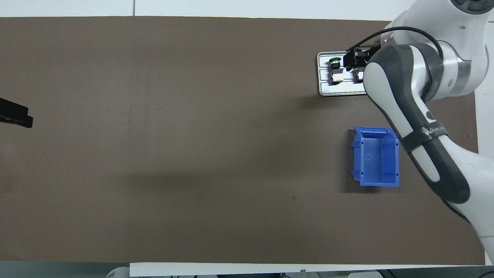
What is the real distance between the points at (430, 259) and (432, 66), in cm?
70.2
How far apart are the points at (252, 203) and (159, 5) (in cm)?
72.6
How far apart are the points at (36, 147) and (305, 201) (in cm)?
87.5
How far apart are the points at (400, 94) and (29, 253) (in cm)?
107.6
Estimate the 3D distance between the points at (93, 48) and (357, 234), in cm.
104.8
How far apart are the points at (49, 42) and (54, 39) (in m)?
0.020
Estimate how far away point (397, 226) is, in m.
0.835
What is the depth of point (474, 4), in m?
0.370
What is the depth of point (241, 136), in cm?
85.0
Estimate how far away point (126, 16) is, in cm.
88.5
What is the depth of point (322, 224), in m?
0.832
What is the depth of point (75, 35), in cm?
88.2
